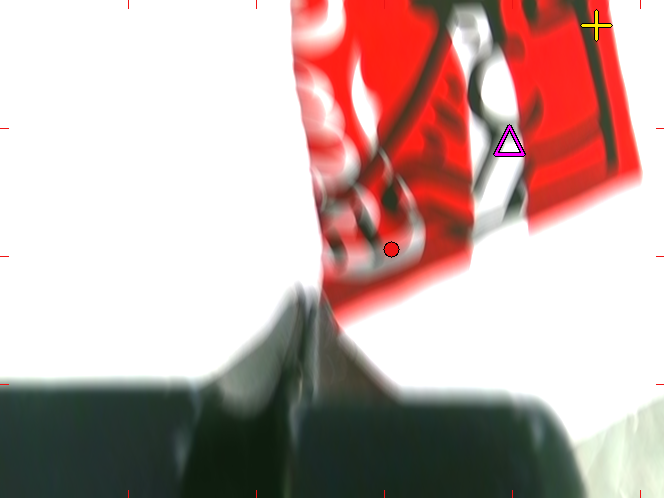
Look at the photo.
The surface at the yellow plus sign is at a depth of 20.7 cm.
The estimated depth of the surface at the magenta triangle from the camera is 21.0 cm.
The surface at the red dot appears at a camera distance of 21.0 cm.
